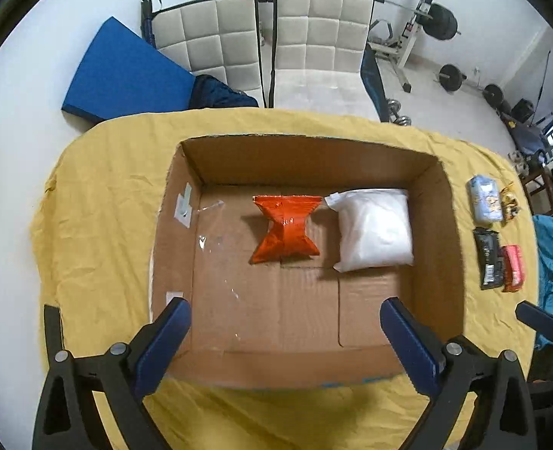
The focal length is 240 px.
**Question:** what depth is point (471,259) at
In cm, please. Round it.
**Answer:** approx. 31 cm

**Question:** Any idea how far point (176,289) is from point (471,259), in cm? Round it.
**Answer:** approx. 48 cm

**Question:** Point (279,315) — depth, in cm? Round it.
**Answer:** approx. 29 cm

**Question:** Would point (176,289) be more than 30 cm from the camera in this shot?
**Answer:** no

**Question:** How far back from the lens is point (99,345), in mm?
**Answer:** approx. 258 mm

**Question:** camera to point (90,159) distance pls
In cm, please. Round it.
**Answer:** approx. 35 cm

